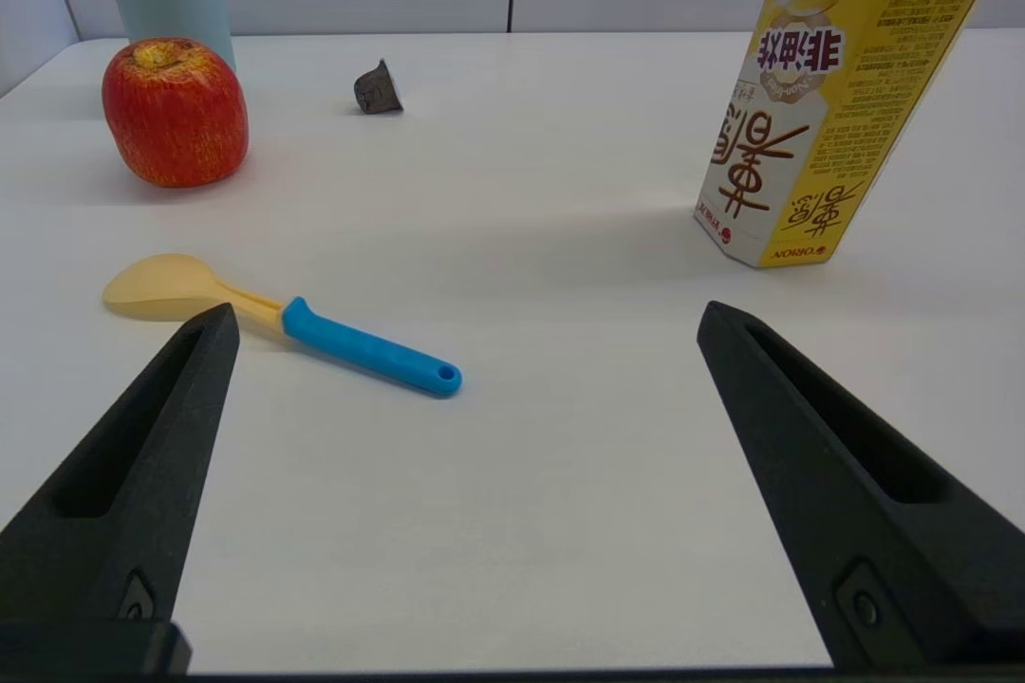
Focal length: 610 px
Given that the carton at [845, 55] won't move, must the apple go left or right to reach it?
right

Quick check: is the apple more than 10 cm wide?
nope

